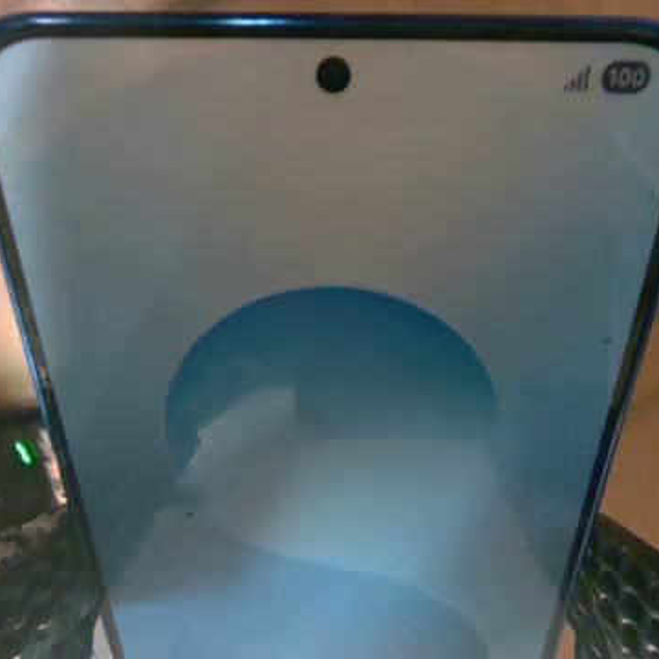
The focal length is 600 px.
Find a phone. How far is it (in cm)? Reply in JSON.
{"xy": [337, 211], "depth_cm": 6.4}
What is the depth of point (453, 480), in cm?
8.1
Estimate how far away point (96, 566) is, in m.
0.089
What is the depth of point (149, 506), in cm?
8.4
